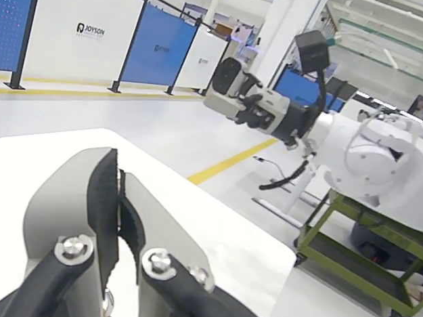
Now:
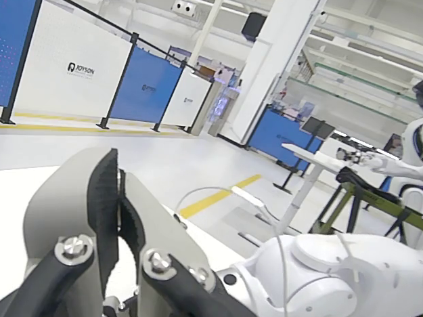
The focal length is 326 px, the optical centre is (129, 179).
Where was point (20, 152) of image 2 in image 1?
[31, 118]
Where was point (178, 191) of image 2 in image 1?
[191, 156]
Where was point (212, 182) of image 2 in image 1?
[226, 147]
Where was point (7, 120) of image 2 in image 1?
[16, 85]
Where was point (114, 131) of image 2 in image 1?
[125, 94]
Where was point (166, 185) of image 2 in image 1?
[178, 151]
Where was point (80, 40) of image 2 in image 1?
out of view
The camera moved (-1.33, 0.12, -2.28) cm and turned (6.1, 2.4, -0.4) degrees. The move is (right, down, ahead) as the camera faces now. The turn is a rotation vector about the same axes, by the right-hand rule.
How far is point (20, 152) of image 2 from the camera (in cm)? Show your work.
Match in image 1: (31, 118)
Lens distortion: small
Corrected for the turn = (31, 118) rotated by (-6.1, -2.4, 0.4) degrees = (18, 152)
Disparity in x = 18 − 20 = -2 px, too small to triangulate
Depth ≈ 229.8 cm
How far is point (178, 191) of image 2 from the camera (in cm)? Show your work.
Match in image 1: (191, 156)
Lens distortion: small
Corrected for the turn = (191, 156) rotated by (-6.1, -2.4, 0.4) degrees = (177, 191)
Disparity in x = 177 − 178 = -1 px, too small to triangulate
Depth ≈ 293.8 cm
